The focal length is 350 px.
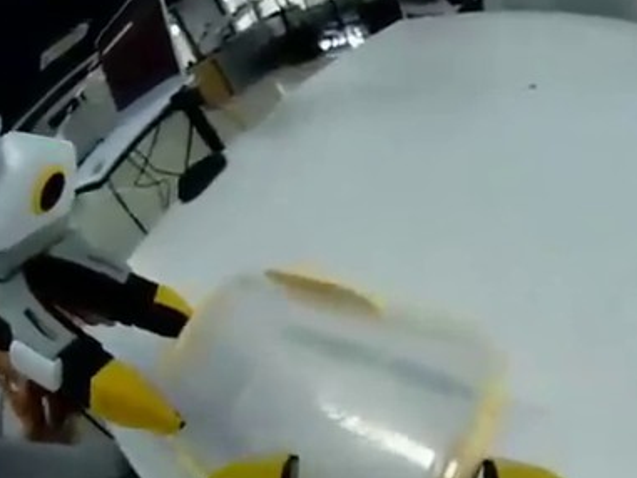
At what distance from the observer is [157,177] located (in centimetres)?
93.7

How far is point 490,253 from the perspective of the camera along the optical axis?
0.745 ft

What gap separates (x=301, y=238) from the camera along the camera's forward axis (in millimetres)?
332

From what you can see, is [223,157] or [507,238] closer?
[507,238]

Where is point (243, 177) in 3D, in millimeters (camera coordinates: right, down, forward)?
(-108, -89, 495)

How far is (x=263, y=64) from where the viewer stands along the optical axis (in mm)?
4567

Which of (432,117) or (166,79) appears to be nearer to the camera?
(432,117)

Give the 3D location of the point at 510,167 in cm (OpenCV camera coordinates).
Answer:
(16.6, -7.0, 27.9)

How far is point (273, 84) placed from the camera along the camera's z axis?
4.09 meters

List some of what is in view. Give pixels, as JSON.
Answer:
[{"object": "container", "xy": [335, 416]}]

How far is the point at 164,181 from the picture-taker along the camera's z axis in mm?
955

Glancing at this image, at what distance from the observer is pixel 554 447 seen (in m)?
0.12

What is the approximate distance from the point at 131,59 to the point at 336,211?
25.36 inches

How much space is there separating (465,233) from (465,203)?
0.115 ft

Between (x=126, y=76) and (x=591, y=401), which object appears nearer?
(x=591, y=401)

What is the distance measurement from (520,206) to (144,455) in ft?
1.25

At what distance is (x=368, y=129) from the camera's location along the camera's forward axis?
43.3 cm

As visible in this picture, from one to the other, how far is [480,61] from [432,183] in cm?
33.9
